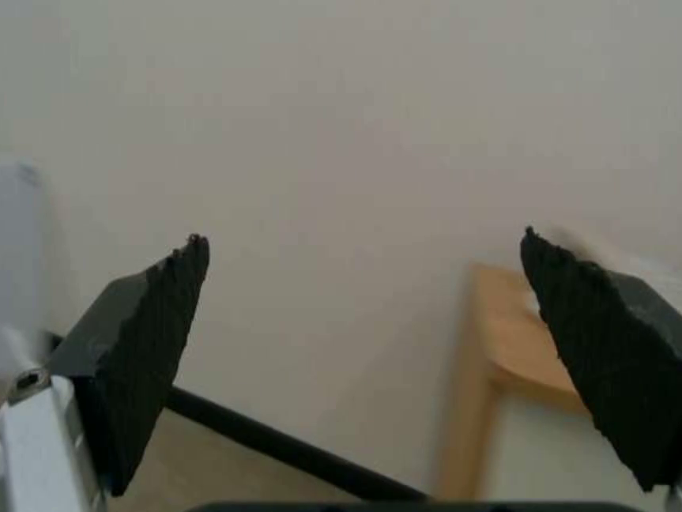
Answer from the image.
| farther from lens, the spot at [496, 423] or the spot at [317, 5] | The spot at [317, 5] |
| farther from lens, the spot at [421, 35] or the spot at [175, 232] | The spot at [175, 232] |
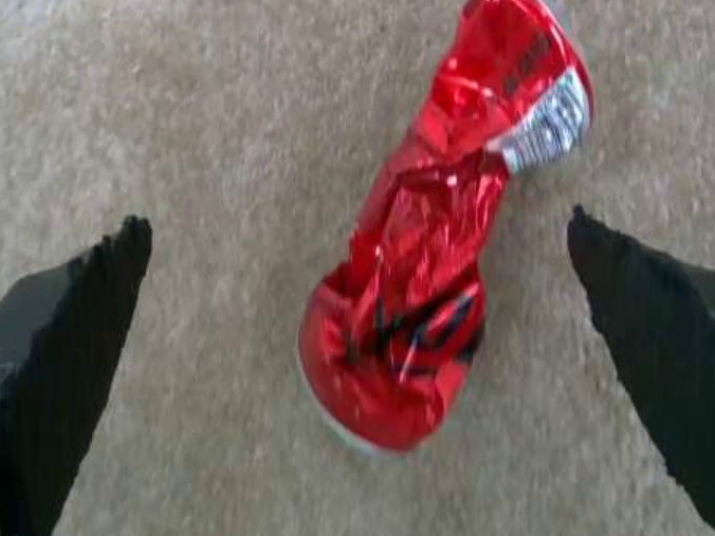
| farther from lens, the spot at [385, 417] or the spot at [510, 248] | The spot at [510, 248] |
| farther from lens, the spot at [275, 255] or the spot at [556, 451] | The spot at [275, 255] |
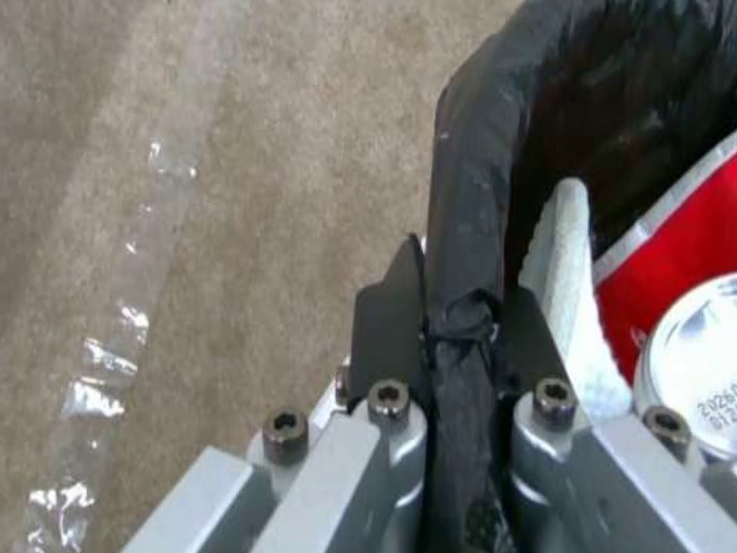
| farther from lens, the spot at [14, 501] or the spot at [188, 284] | The spot at [188, 284] |
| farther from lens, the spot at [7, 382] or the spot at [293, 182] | The spot at [293, 182] |
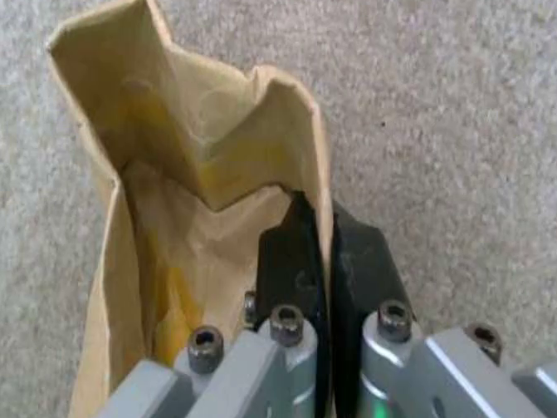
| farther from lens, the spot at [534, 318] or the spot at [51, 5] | The spot at [51, 5] |
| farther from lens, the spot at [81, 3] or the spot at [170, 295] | The spot at [81, 3] |
